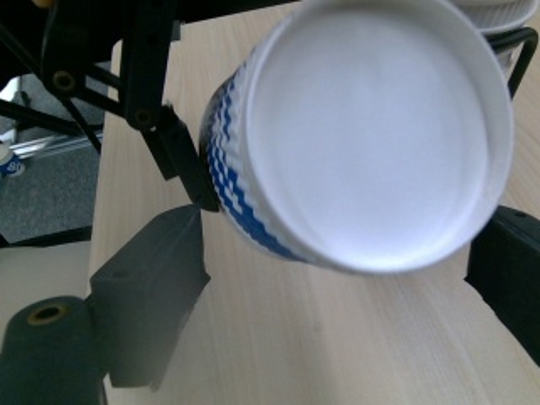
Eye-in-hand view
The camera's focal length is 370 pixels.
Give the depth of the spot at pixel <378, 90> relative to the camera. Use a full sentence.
Judging by eye, the spot at pixel <378, 90> is 8.5 cm from the camera.
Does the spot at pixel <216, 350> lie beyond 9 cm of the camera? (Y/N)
Y
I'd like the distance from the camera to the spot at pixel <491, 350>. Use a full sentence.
Looking through the camera, the spot at pixel <491, 350> is about 20.4 cm away.
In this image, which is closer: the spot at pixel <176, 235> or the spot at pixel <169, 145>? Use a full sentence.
Of the spot at pixel <176, 235> and the spot at pixel <169, 145>, the shallower in depth is the spot at pixel <176, 235>.
